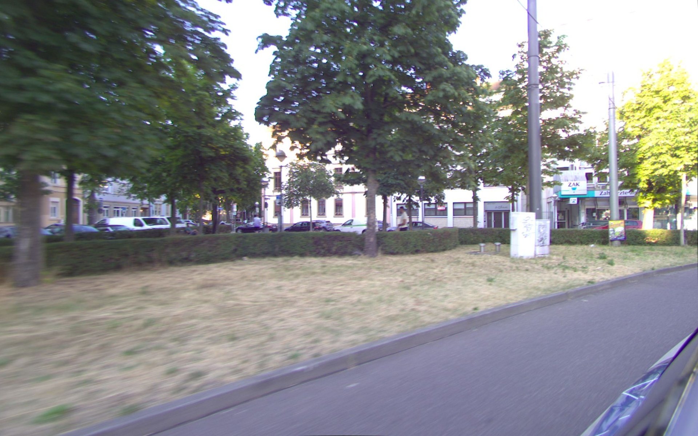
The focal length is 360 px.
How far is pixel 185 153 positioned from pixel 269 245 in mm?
8044

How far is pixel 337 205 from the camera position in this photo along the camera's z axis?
45587 mm

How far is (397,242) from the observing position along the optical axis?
12487 mm

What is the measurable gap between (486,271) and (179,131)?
13800 millimetres

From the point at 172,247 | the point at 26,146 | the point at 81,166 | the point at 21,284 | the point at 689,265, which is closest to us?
the point at 26,146

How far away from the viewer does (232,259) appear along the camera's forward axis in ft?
35.2

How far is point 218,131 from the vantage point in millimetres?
17611

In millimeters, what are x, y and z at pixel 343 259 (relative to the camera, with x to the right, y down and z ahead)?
(-26, 1228, 9977)

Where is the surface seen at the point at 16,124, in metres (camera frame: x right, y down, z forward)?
(-4.62, -1.21, 5.08)

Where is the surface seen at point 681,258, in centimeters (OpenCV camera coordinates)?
(1073, 137, 1149)

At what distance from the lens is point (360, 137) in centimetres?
1268

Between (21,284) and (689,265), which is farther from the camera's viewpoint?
(689,265)

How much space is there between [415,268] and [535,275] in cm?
261

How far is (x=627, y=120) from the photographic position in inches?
944

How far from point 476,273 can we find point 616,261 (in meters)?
5.13

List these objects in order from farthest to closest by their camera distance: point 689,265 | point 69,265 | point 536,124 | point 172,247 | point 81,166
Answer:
point 536,124, point 689,265, point 172,247, point 69,265, point 81,166

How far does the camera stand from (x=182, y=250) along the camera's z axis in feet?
31.9

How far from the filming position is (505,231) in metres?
17.4

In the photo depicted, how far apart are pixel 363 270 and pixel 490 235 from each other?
11245mm

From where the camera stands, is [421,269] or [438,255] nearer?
[421,269]

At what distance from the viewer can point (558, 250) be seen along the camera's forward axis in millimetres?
12774

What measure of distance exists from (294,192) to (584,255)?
78.9 feet
